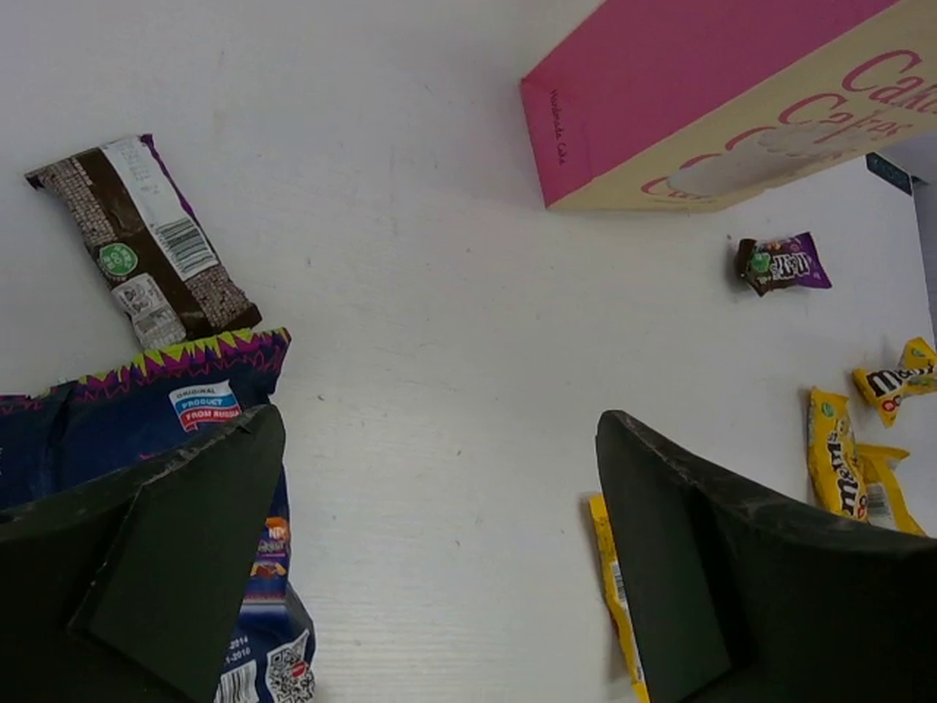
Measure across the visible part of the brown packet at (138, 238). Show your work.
Actual size ~ 10.5 cm
Edge pixels: (85, 151), (199, 337)
Size in pixels = sqrt((199 - 85)**2 + (337 - 151)**2) = 218 px
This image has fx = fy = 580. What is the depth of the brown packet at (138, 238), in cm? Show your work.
Distance = focal length * actual size / size in pixels = 580 * 10.5 / 218 = 27.9 cm
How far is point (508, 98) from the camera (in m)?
0.443
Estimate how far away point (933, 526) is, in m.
0.626
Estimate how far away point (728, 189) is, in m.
0.442
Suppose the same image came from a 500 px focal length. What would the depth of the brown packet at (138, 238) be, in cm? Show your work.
Distance = focal length * actual size / size in pixels = 500 * 10.5 / 218 = 24.1 cm
